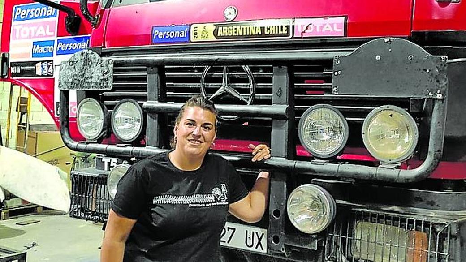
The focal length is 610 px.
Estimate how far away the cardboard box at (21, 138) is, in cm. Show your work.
Edge pixels: (22, 125), (20, 151)
Physical size ≈ 32.8 cm
Apparent size = √((22 − 20)² + (151 − 125)²) = 26 px
Distance = focal length × physical size ÷ apparent size = 610 × 32.8 ÷ 26 = 769.5 cm
